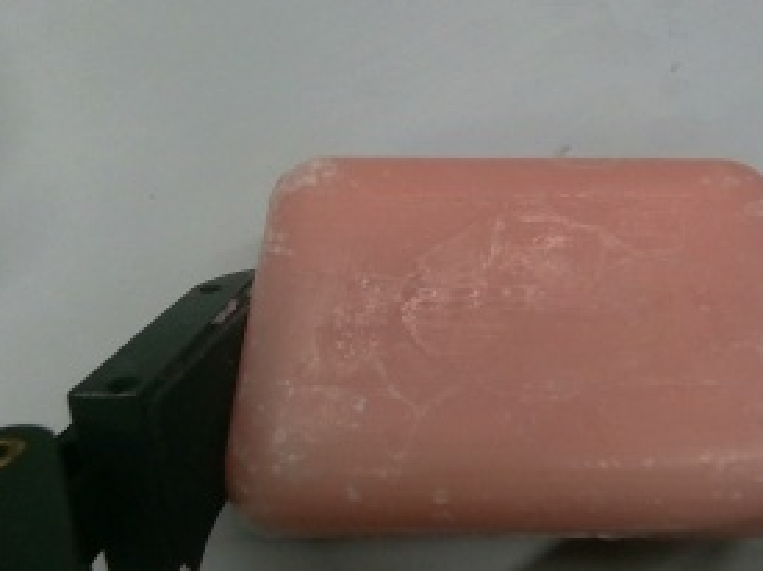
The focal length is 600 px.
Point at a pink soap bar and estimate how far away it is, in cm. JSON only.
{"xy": [536, 367], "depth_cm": 7.0}
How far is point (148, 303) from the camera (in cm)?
11.0
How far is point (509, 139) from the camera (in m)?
0.126
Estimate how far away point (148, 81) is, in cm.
13.4
